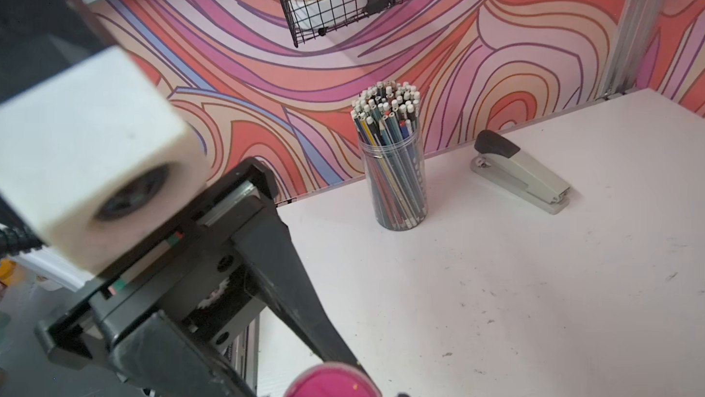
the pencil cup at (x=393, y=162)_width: 7.5 centimetres.
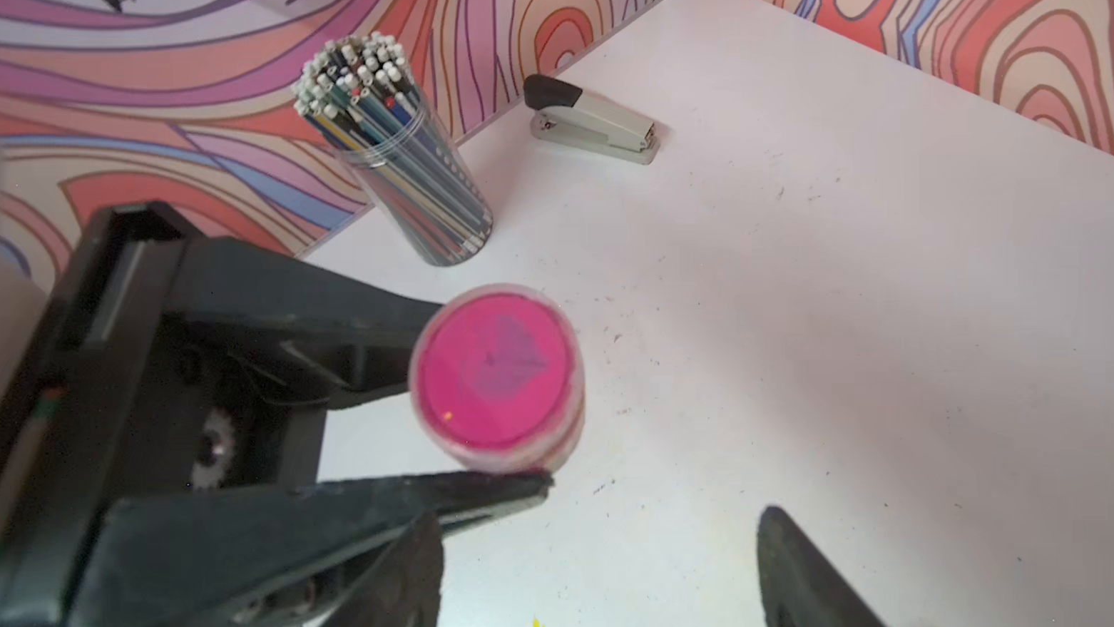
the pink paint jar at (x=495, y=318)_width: 3.4 centimetres.
